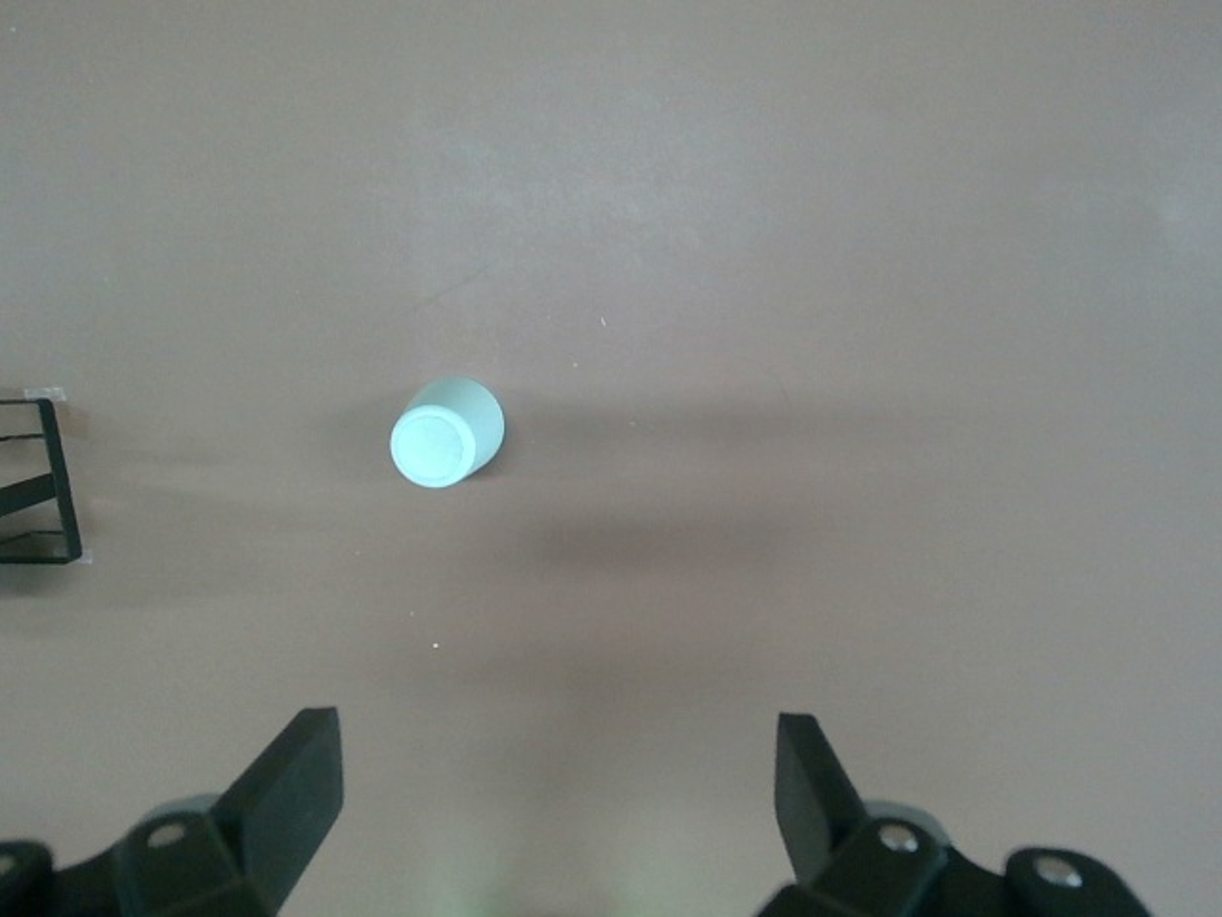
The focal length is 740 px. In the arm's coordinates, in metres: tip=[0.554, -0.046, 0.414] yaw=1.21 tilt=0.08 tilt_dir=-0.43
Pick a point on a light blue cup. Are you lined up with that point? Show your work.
Light blue cup: at (447, 434)
Going straight down, the gripper lands at: (599, 431)
Offset right in the image ≈ -0.097 m
Offset up in the image ≈ 0.014 m
Image right, in the arm's axes = (cos(yaw), sin(yaw)) = (cos(1.21), sin(1.21)) = (0.353, 0.936)
Image up, in the arm's axes = (-sin(yaw), cos(yaw)) = (-0.936, 0.353)
Move = offset right · image right + offset up · image up = -0.097 · (0.353, 0.936) + 0.014 · (-0.936, 0.353) = (-0.047, -0.086) m
Target = tip + move = (0.554, -0.046) + (-0.047, -0.086) = (0.507, -0.132) m
Length of the move = √((-0.047)² + (-0.086)²) = 0.098 m
Lined up (within 0.02 m)? 0.098 ≥ 0.02, so no
